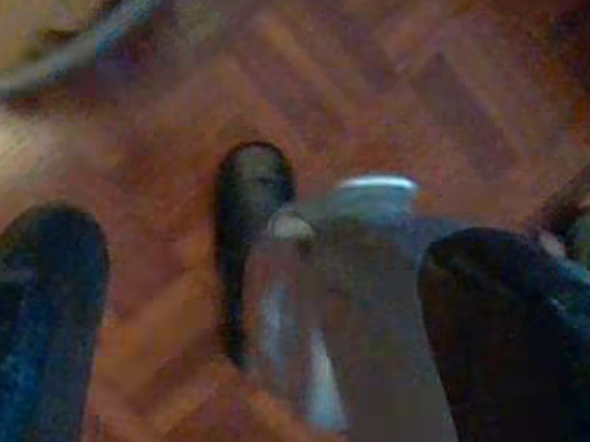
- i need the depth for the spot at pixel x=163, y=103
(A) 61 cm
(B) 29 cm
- (A)
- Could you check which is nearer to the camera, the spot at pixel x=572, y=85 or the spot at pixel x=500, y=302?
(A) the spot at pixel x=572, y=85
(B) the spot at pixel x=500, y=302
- (B)
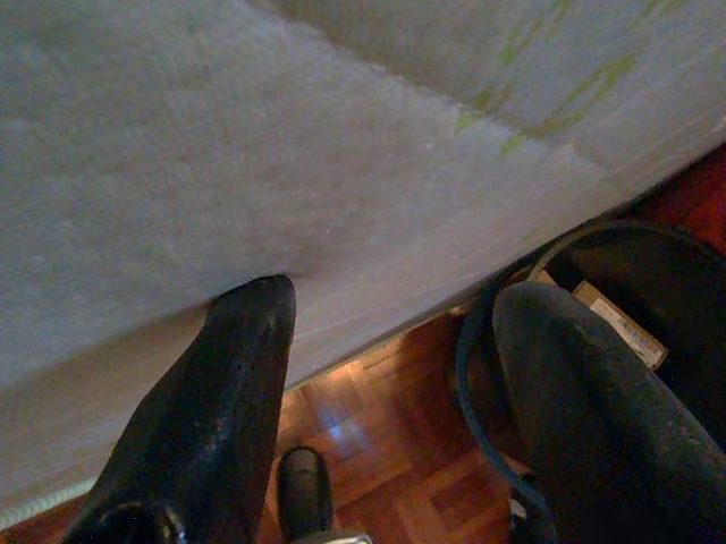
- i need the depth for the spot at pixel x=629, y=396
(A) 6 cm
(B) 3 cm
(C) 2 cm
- (A)
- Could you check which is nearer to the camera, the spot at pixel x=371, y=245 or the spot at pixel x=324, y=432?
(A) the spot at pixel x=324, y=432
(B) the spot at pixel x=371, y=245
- (B)
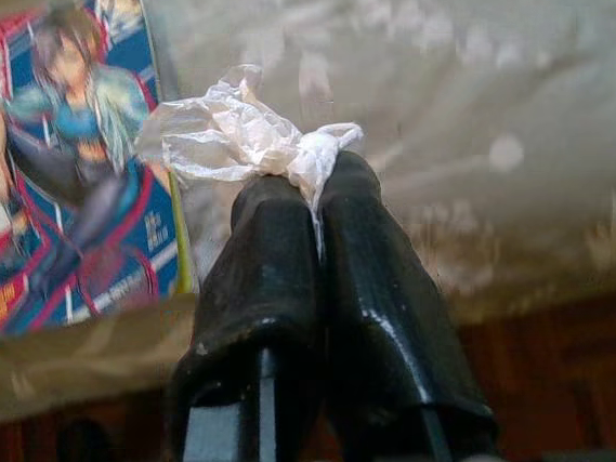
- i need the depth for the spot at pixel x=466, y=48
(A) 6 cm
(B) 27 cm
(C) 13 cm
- (B)
